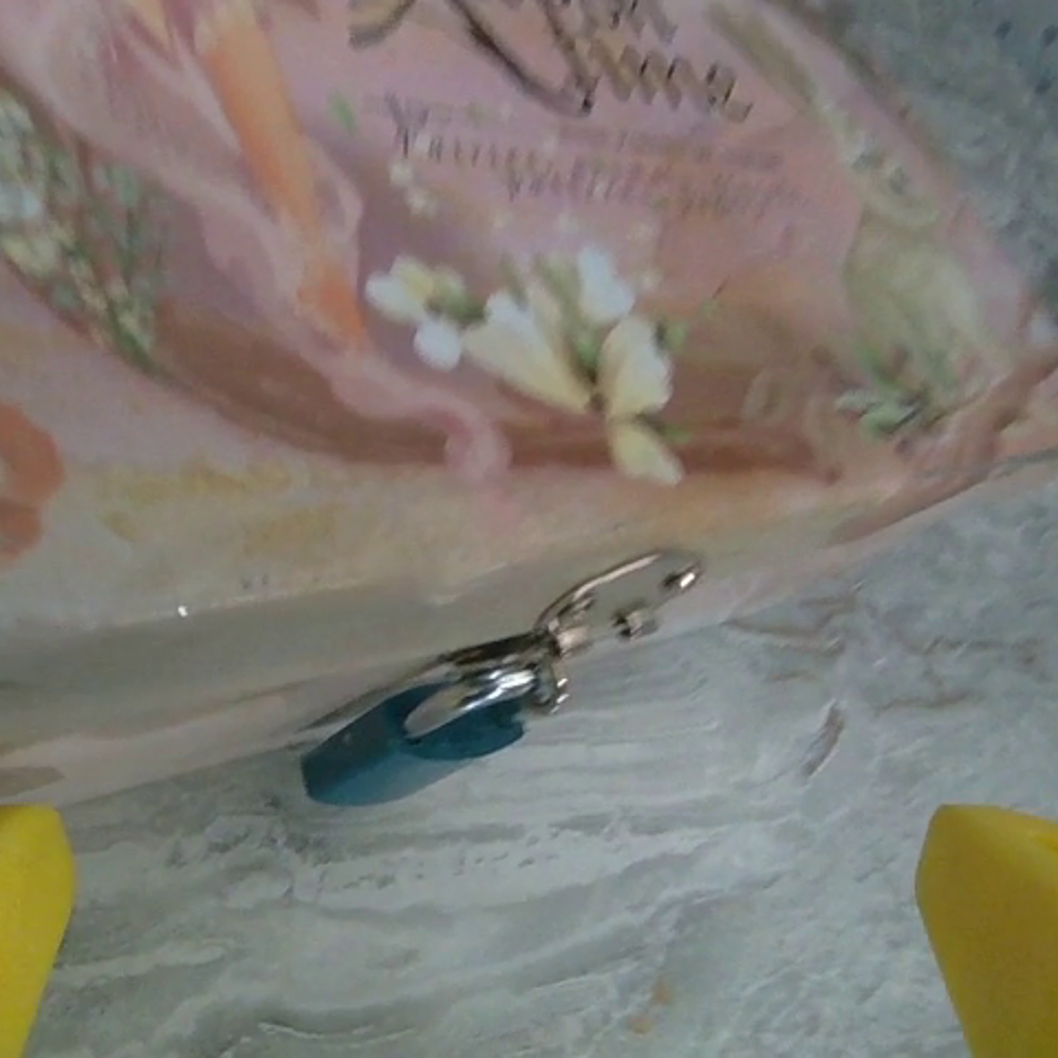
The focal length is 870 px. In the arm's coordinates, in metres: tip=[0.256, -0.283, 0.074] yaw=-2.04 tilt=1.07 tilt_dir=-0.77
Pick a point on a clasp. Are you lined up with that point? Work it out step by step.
Clasp: at (613, 607)
Going straight down, the gripper lands at: (317, 918)
Gap right in the picture ≈ 0.015 m
Gap up in the picture ≈ 0.031 m
Picture right, in the arm's axes = (cos(yaw), sin(yaw)) = (cos(-2.04), sin(-2.04)) = (-0.452, -0.892)
Picture up, in the arm's axes = (-sin(yaw), cos(yaw)) = (0.892, -0.452)
Move = gap right · picture right + gap up · picture up = 0.015 · (-0.452, -0.892) + 0.031 · (0.892, -0.452) = (0.021, -0.027) m
Target = tip + move = (0.256, -0.283) + (0.021, -0.027) = (0.277, -0.310) m
Distance to move = √(0.021² + (-0.027)²) = 0.034 m
Lined up (within 0.02 m)? 0.034 ≥ 0.02, so no
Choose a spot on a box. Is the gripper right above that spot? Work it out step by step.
Box: at (428, 331)
Going straight down, the gripper lands at: (317, 918)
Gap right in the picture ≈ -0.023 m (as if seen from straight overhead; perspective puts the point's pixel right of the landing spot)
Gap up in the picture ≈ 0.042 m
Picture right, in the arm's axes = (cos(yaw), sin(yaw)) = (cos(-2.04), sin(-2.04)) = (-0.452, -0.892)
Picture up, in the arm's axes = (-sin(yaw), cos(yaw)) = (0.892, -0.452)
Move = gap right · picture right + gap up · picture up = -0.023 · (-0.452, -0.892) + 0.042 · (0.892, -0.452) = (0.048, 0.002) m
Target = tip + move = (0.256, -0.283) + (0.048, 0.002) = (0.304, -0.281) m
Distance to move = √(0.048² + 0.002²) = 0.048 m
Lined up (within 0.02 m)? 0.048 ≥ 0.02, so no
